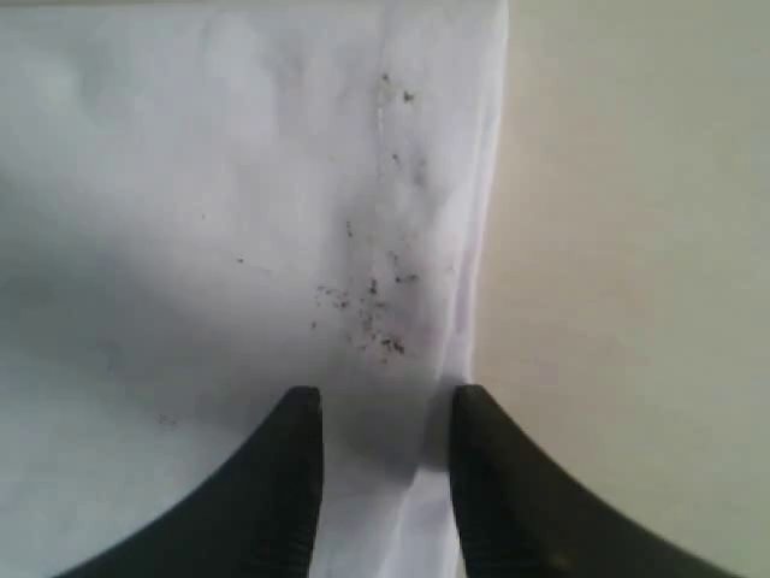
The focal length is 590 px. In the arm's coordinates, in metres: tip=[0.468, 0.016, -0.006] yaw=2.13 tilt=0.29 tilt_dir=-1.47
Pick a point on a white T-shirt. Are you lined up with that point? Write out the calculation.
White T-shirt: pixel (242, 217)
Going straight down, the gripper lands at: (403, 405)
Error right in the picture ≈ -0.040 m
Error up in the picture ≈ 0.039 m
Picture right, in the arm's axes = (cos(yaw), sin(yaw)) = (cos(2.13), sin(2.13)) = (-0.531, 0.848)
Picture up, in the arm's axes = (-sin(yaw), cos(yaw)) = (-0.848, -0.531)
Move = error right · picture right + error up · picture up = -0.040 · (-0.531, 0.848) + 0.039 · (-0.848, -0.531) = (-0.012, -0.055) m
Goal = tip + move = (0.468, 0.016) + (-0.012, -0.055) = (0.456, -0.039) m
Length of the move = √((-0.012)² + (-0.055)²) = 0.056 m
Lined up (within 0.02 m)? 0.056 ≥ 0.02, so no
